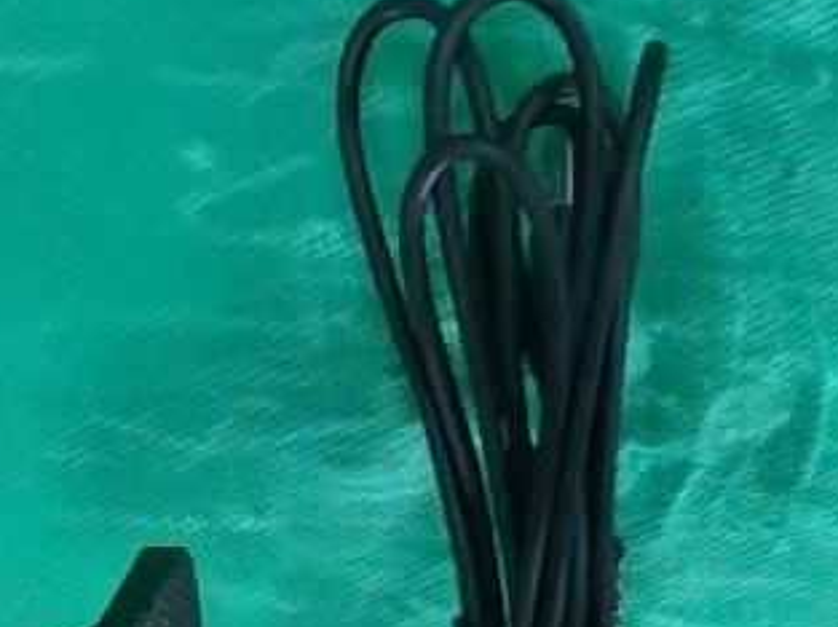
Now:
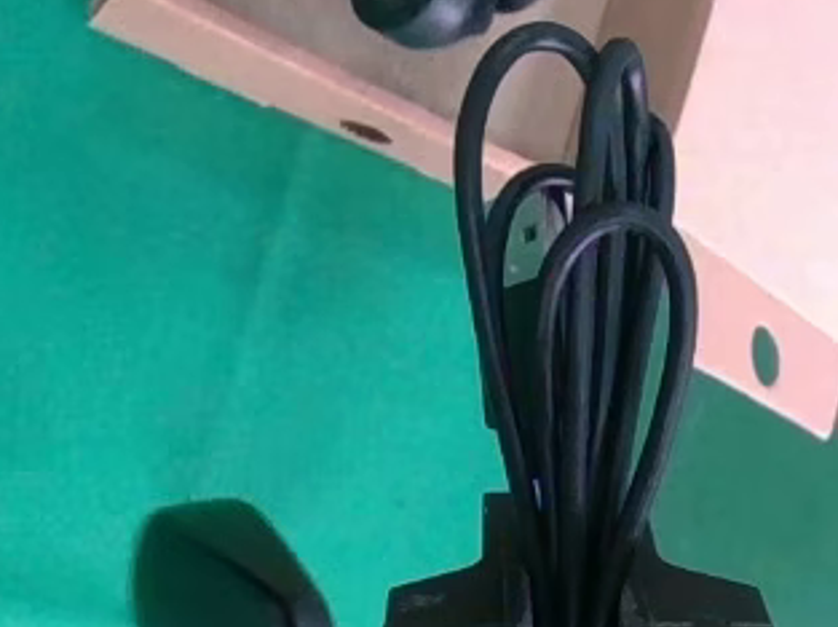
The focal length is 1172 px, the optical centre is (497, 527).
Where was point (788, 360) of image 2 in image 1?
out of view
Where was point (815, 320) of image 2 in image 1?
out of view
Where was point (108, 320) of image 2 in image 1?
out of view
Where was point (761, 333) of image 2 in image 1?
out of view
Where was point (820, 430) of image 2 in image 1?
out of view
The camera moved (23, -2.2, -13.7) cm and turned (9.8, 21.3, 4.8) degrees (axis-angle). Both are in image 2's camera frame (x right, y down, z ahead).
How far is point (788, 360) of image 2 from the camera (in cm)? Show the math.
Match in image 1: out of view, so can't triangulate
Depth by eye ~ 48.0 cm
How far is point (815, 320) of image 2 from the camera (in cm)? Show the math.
Match in image 1: out of view, so can't triangulate
Depth by eye ~ 49.6 cm
